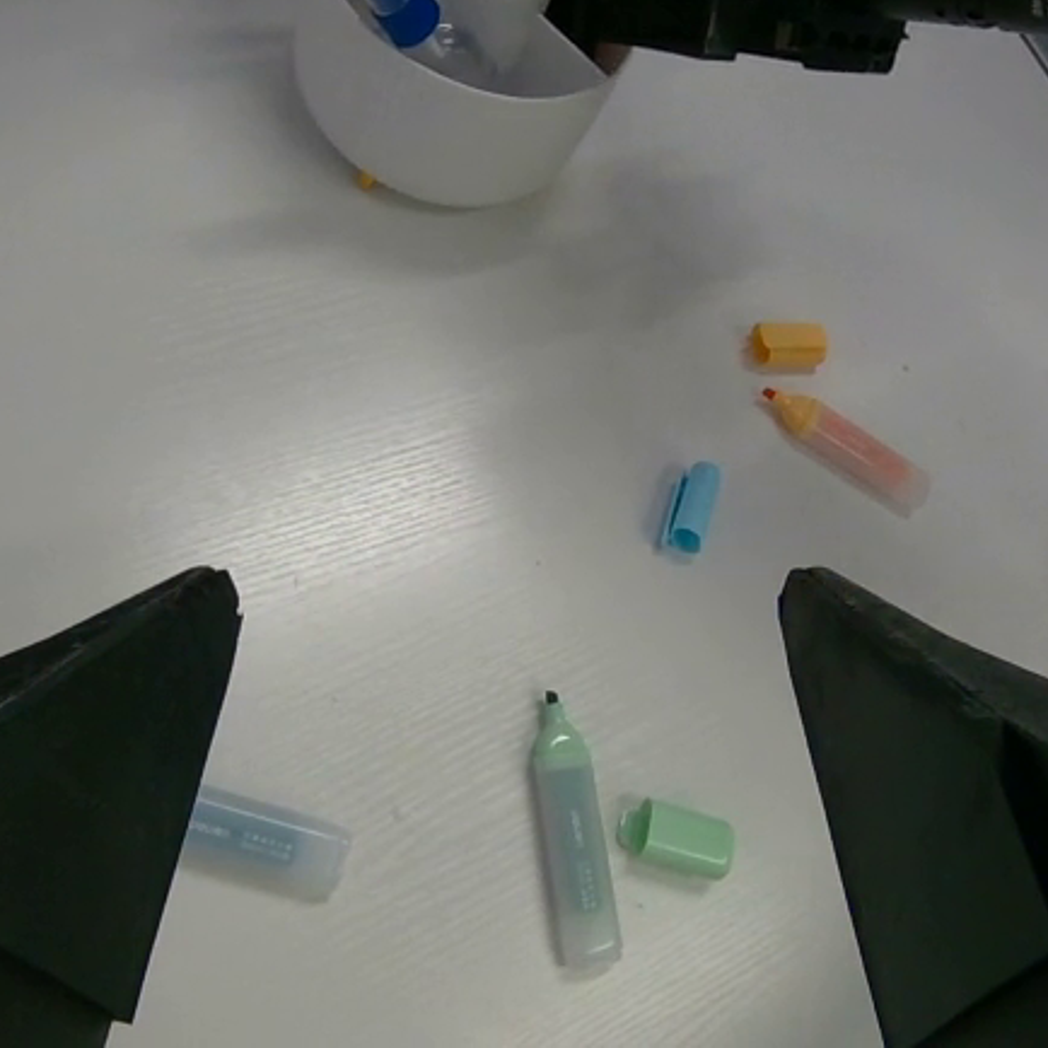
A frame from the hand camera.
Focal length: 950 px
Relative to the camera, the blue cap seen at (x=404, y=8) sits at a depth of 35.6 cm.
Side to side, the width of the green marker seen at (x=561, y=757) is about 2.3 cm.
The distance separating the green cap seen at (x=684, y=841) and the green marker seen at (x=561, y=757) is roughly 5.9 cm.
